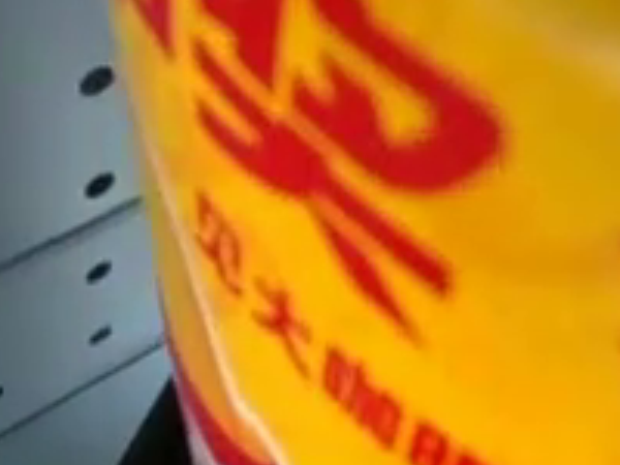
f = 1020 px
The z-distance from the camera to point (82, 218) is 16.1 cm.
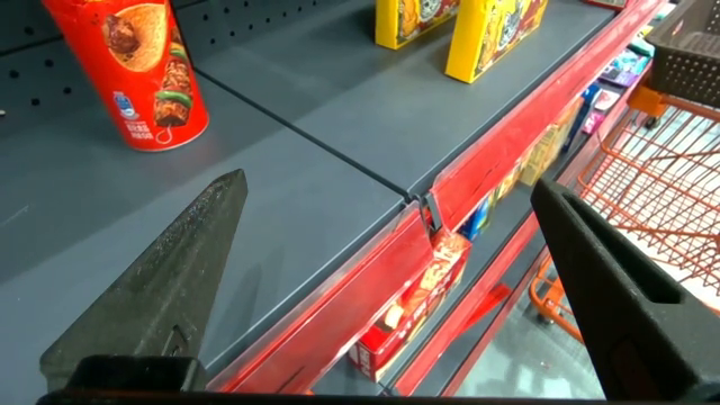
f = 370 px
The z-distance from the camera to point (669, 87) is 58.3 cm.
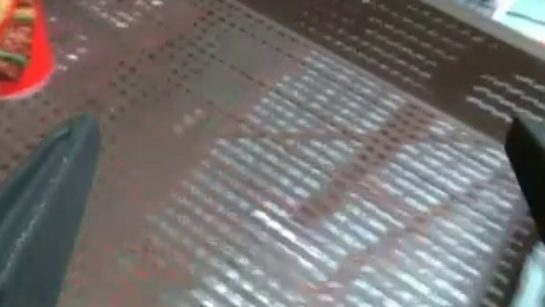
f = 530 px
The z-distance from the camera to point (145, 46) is 42.5 cm.
